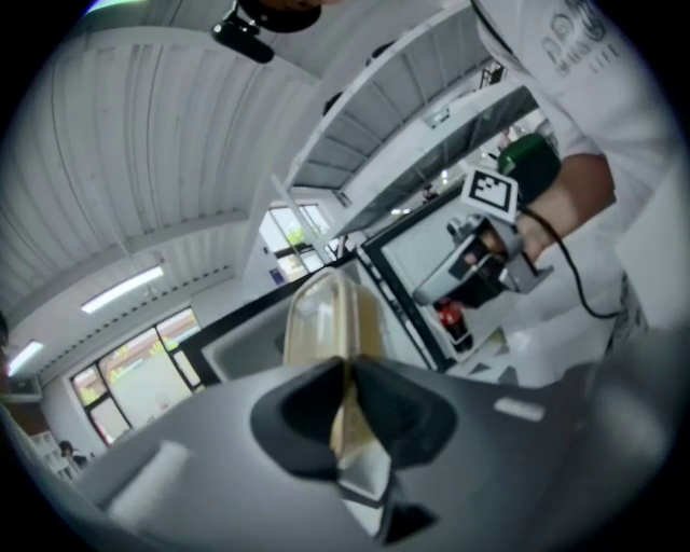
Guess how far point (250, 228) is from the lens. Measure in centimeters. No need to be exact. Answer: 234
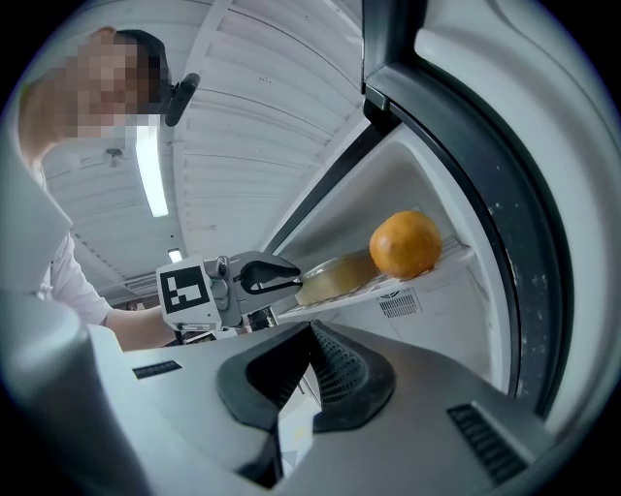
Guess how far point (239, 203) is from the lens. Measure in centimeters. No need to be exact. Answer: 241
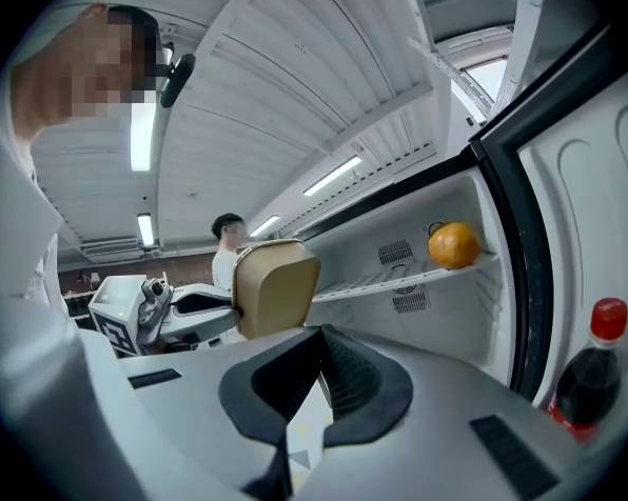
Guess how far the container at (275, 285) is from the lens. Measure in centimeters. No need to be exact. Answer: 17
